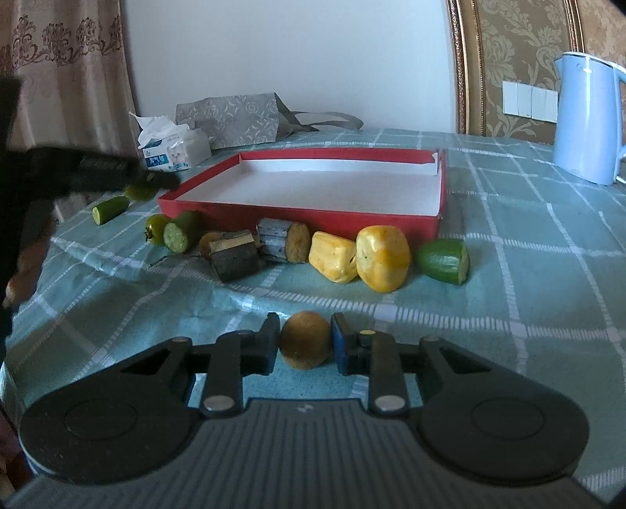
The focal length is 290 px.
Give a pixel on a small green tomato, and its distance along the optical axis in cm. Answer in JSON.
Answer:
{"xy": [155, 229], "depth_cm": 28.1}

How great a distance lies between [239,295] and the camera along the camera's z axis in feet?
0.68

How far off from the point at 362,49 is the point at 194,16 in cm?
64.8

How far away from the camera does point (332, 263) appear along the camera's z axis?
20.0 centimetres

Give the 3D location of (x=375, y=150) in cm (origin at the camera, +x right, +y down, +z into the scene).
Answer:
(9.8, -13.4, 37.8)

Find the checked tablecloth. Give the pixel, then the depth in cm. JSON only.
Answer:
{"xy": [528, 274], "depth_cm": 17.8}

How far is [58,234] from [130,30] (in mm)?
1113

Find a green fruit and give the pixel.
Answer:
[141,192]

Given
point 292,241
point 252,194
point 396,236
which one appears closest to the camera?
point 396,236

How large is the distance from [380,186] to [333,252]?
0.18 meters

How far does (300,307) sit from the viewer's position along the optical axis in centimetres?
18.5

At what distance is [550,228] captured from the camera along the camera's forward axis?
0.22m

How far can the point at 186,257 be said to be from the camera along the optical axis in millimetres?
266

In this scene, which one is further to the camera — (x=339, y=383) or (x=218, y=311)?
(x=218, y=311)

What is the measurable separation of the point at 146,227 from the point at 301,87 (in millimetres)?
742

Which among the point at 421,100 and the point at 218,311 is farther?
the point at 421,100

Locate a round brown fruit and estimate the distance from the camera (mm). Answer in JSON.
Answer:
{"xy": [305, 345], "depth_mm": 124}

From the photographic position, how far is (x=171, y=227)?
267 mm

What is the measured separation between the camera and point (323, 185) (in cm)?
36.9

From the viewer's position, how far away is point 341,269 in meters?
0.20

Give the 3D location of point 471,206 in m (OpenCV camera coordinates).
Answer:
(0.181, -0.045, 0.277)
